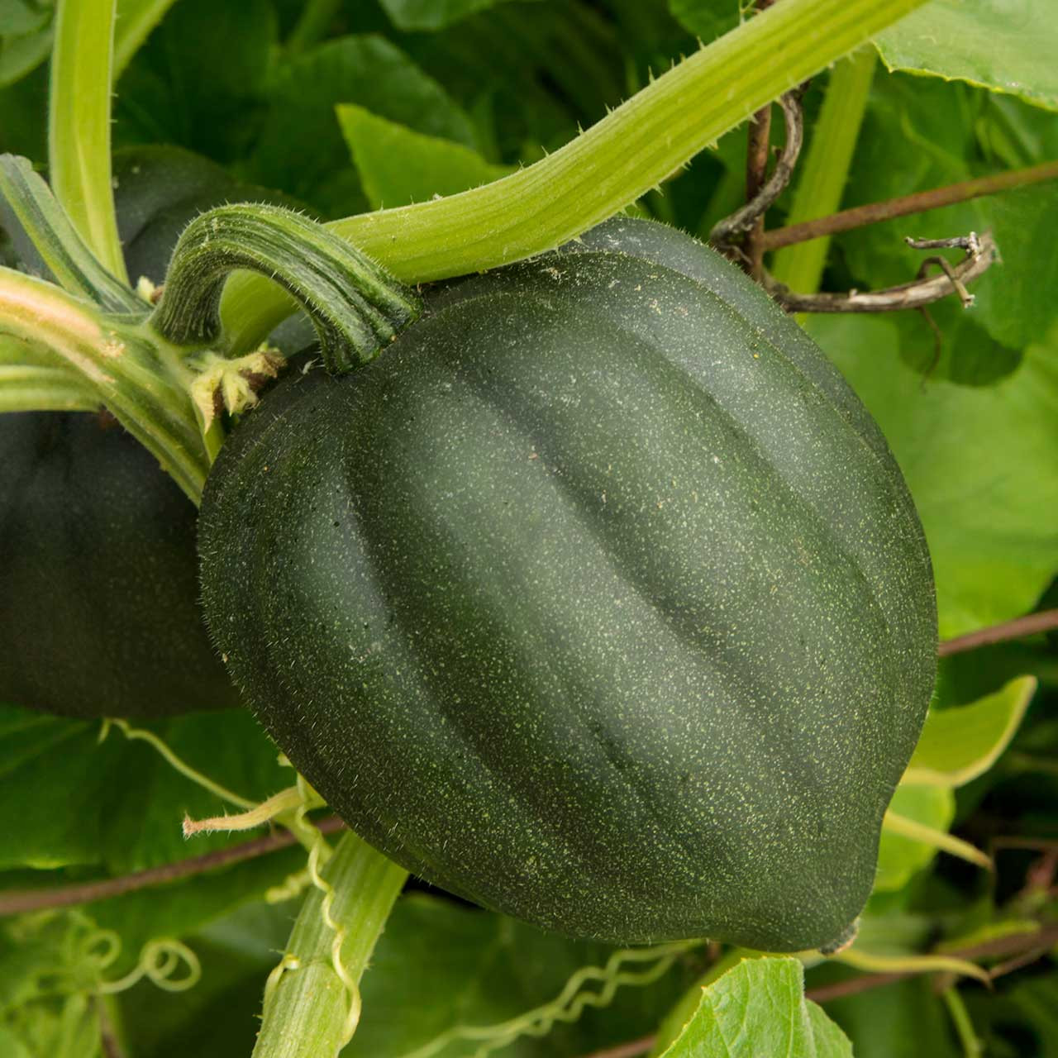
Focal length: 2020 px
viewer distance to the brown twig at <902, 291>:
0.41 meters
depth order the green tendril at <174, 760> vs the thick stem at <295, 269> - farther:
The green tendril
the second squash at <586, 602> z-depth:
0.33 meters
